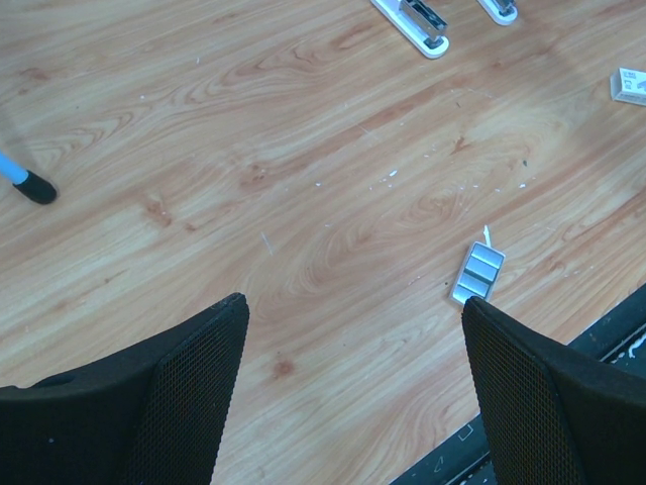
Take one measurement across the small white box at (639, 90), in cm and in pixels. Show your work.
Real span ≈ 3.5 cm
Edge pixels: (637, 103), (643, 72)
Span in the image = √((643 − 637)² + (103 − 72)²) = 32 px
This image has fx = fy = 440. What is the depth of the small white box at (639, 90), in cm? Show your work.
Depth = focal length × real span ÷ span in the image = 440 × 3.5 ÷ 32 = 48.1 cm
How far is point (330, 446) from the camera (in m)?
0.330
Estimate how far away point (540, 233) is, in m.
0.403
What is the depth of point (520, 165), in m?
0.424
